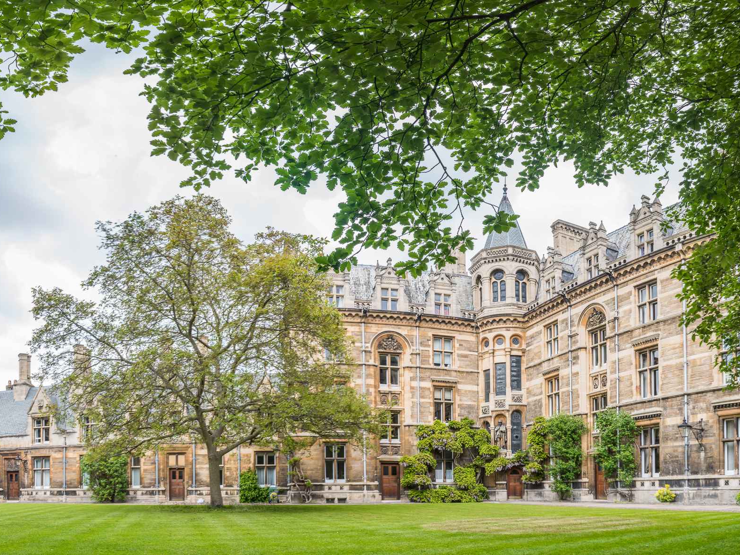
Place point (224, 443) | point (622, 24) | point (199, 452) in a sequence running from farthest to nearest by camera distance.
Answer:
point (199, 452)
point (224, 443)
point (622, 24)

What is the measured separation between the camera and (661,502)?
34136 millimetres

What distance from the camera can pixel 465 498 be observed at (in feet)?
144

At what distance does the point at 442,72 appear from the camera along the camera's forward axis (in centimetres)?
1032

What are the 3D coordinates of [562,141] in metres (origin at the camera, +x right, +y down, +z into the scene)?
(2.72, -1.93, 12.81)

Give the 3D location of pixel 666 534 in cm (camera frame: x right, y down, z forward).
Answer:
(586, 508, 1785)

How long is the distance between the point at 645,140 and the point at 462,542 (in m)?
8.18

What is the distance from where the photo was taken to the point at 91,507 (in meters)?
39.1

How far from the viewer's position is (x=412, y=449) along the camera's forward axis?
4735 centimetres

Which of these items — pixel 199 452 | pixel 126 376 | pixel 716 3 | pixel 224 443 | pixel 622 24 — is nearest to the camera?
pixel 622 24

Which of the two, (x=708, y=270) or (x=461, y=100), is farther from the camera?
(x=708, y=270)

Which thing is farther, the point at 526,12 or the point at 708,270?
the point at 708,270

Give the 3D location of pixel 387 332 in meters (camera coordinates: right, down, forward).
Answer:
(0.97, 2.93, 48.38)

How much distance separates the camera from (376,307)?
4907cm

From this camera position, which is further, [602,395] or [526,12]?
[602,395]

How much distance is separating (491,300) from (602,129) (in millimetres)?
36683

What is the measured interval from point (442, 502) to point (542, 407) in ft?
23.2

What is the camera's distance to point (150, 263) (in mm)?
30965

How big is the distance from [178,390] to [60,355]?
4.04m

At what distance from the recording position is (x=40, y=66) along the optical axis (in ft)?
35.4

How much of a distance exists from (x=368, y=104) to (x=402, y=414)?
3874 centimetres

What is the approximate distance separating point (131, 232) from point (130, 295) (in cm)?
207

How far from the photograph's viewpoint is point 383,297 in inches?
1943
